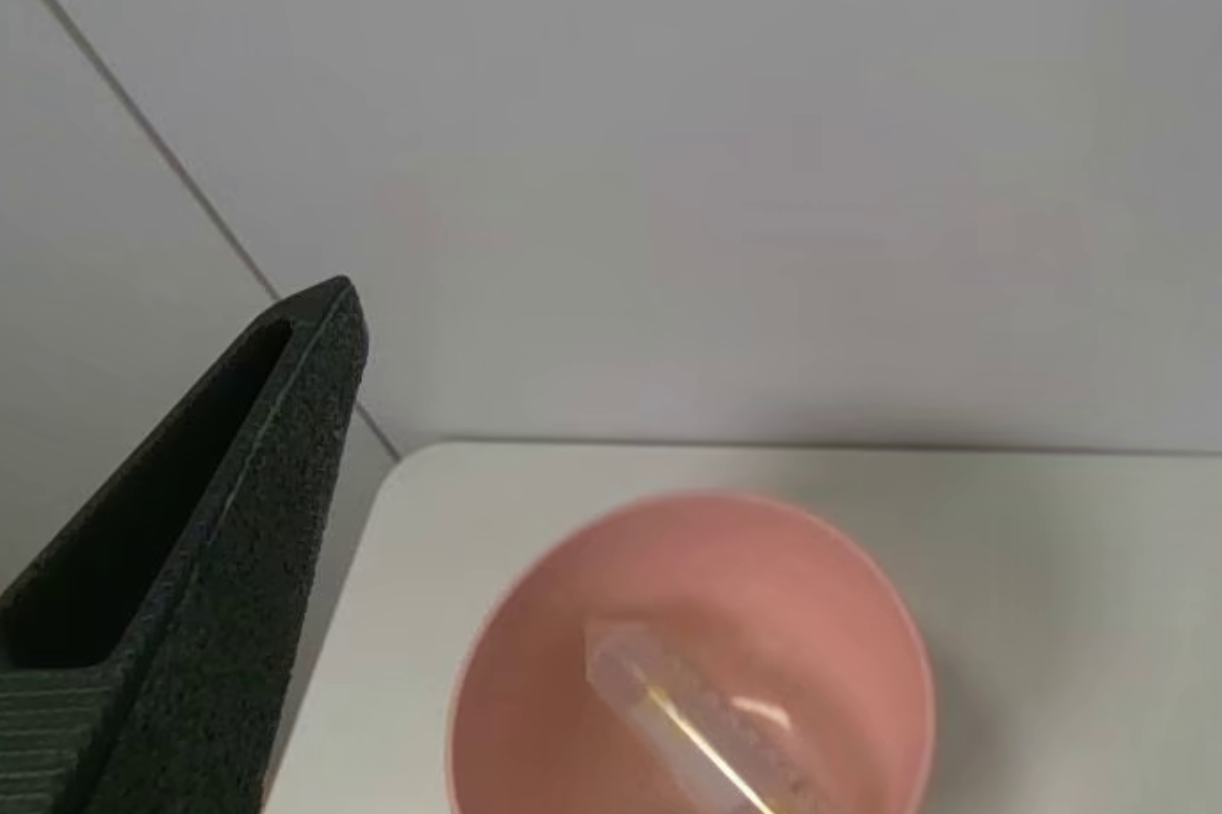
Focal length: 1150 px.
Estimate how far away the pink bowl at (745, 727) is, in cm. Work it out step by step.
Actual size: about 14.9 cm
Opposite edges: (449, 727), (934, 727)
Size in the image = 934 - 449 = 485 px
Depth = focal length * actual size / size in the image = 1150 * 14.9 / 485 = 35.3 cm
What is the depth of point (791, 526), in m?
0.385
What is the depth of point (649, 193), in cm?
36.6
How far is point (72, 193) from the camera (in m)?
0.398
